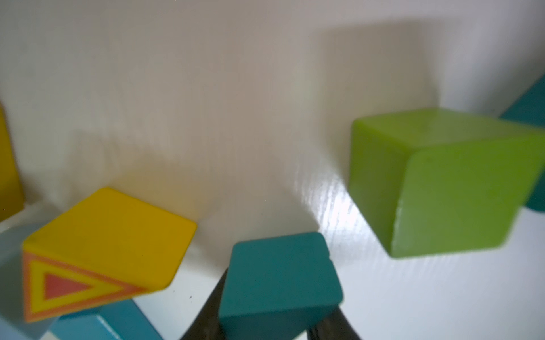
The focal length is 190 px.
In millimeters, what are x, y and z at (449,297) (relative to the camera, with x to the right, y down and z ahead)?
(98, 67, 106)

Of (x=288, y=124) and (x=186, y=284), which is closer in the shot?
(x=288, y=124)

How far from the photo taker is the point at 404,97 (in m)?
0.063

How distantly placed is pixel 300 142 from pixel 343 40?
31 mm

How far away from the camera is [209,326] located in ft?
0.199

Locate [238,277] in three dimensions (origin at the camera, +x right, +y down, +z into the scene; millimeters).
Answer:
(-13, 38, 71)

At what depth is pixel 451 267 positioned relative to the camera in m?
0.096

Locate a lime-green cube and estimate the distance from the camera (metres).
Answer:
(442, 183), 0.043 metres

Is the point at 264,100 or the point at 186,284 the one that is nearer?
the point at 264,100

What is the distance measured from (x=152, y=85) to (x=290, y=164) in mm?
52

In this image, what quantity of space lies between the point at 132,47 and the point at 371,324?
0.556ft

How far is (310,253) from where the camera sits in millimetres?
75

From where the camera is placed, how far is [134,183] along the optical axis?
7.3 cm

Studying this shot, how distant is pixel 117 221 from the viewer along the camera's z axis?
0.064m

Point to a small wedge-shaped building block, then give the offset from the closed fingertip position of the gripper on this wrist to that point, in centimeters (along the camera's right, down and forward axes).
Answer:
(280, 273), offset (0.3, -1.4, -2.5)

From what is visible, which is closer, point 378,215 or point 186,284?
point 378,215

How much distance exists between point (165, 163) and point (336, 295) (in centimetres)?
7.3

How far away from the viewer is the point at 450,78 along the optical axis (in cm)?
6.1

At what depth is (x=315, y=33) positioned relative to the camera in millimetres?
55
